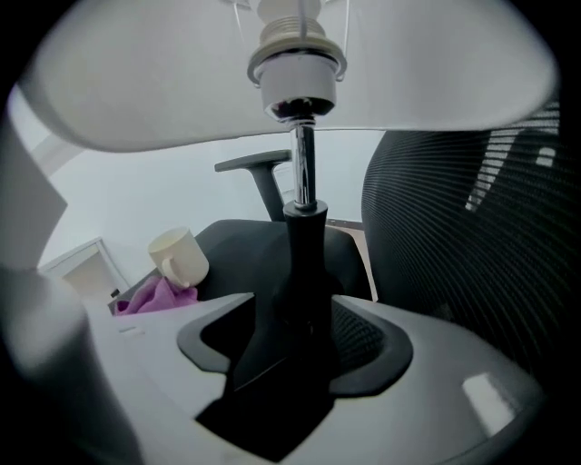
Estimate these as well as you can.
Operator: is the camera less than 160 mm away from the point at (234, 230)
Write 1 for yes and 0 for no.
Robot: 0
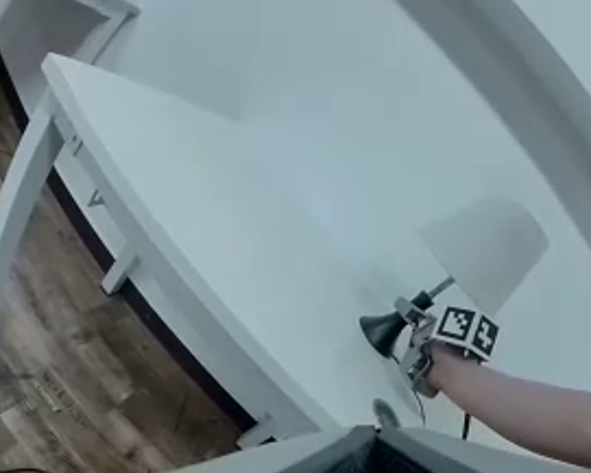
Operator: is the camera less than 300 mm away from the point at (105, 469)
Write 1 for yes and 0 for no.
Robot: 0
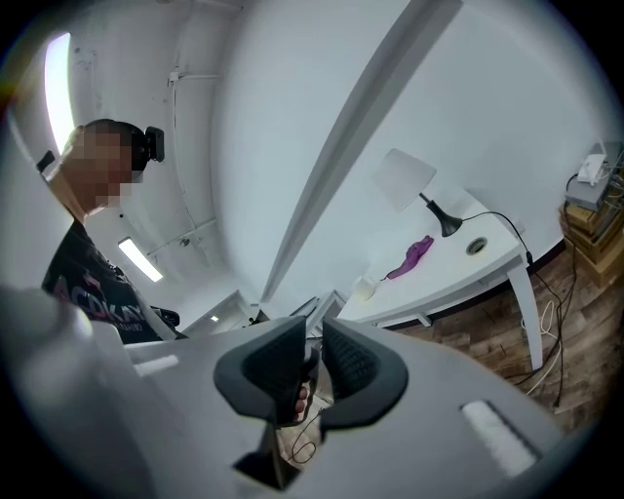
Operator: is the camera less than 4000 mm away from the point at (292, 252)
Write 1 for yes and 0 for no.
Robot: 1
